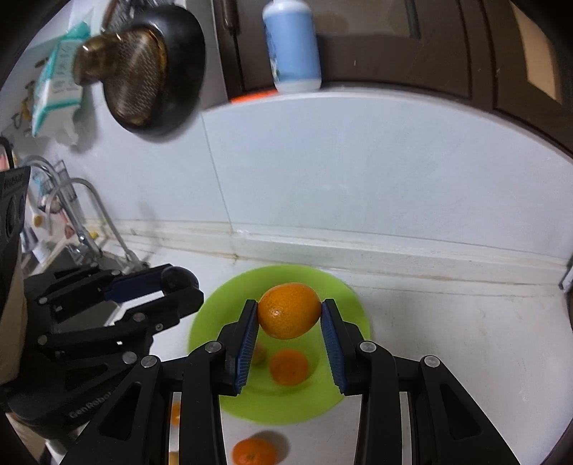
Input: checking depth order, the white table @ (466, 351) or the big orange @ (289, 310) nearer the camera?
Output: The big orange
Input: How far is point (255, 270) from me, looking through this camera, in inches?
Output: Approx. 12.6 inches
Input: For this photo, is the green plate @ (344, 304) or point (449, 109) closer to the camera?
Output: Point (449, 109)
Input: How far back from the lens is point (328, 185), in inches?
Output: Approx. 10.5 inches
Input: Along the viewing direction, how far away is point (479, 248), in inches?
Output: Approx. 9.6 inches
